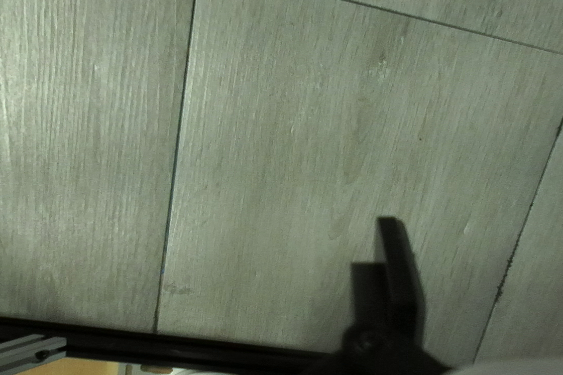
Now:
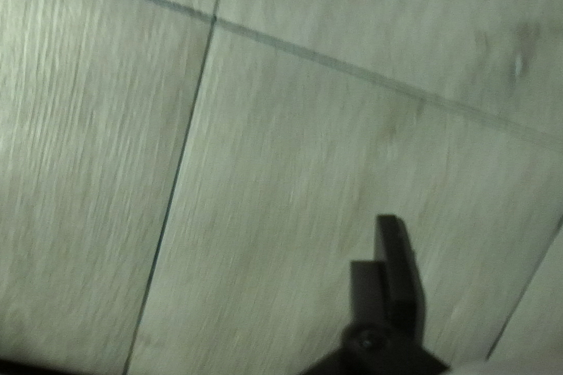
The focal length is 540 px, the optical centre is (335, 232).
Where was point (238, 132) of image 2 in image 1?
[233, 70]
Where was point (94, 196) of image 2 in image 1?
[105, 149]
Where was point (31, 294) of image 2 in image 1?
[58, 254]
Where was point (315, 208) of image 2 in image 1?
[316, 139]
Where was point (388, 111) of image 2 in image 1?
[375, 33]
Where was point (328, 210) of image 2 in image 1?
[329, 140]
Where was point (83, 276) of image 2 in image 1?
[104, 231]
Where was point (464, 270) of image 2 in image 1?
[470, 188]
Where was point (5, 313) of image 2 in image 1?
[36, 275]
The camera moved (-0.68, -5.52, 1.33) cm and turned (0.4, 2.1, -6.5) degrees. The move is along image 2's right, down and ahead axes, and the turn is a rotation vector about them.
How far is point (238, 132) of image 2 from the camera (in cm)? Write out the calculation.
Match in image 1: (233, 70)
Lens distortion: small
Corrected for the turn = (233, 70) rotated by (-0.4, -2.1, 6.5) degrees = (232, 61)
Parallax in y = 61 − 132 = -71 px
Pixels from centre = 61 − 232 = -171 px
Depth = (focal length × move down − pixels from centre × move ahead) ÷ parallax = (540 × (-5.52) − (-171) × 1.33) ÷ (-71) = (-2980.8 − (-227.43)) ÷ (-71) = -2753.37 ÷ (-71) = 38.8 cm
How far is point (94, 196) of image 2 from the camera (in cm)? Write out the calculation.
Match in image 1: (105, 149)
Lens distortion: small
Corrected for the turn = (105, 149) rotated by (-0.4, -2.1, 6.5) degrees = (92, 125)
Parallax in y = 125 − 196 = -71 px
Pixels from centre = 125 − 232 = -107 px
Depth = (focal length × move down − pixels from centre × move ahead) ÷ parallax = (540 × (-5.52) − (-107) × 1.33) ÷ (-71) = (-2980.8 − (-142.31)) ÷ (-71) = -2838.49 ÷ (-71) = 40.0 cm
